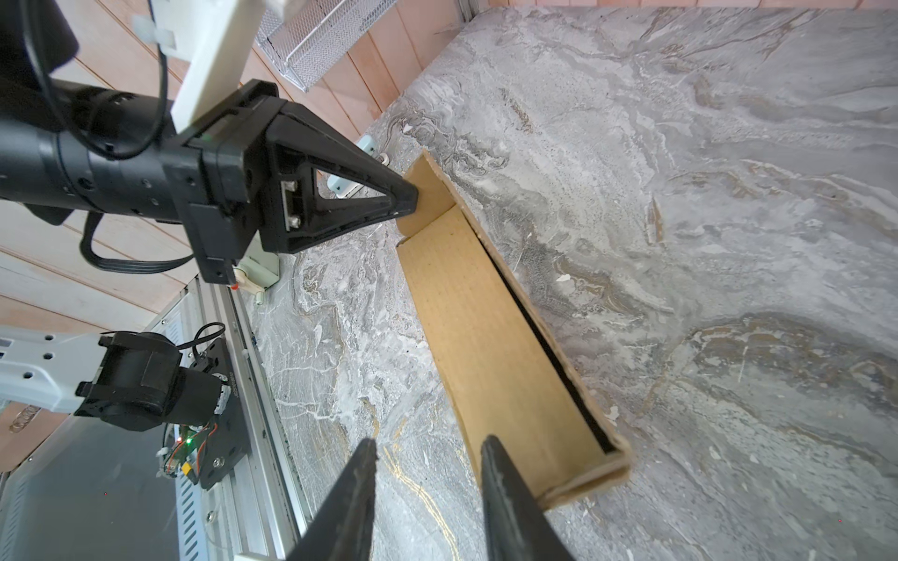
distance left right from fingers to the cardboard at (472, 337)? Round it. Spell it out. two centimetres to the right
What forward advance puts the fingertips level with the cardboard at (472, 337)? Round it. Spell it out. six centimetres
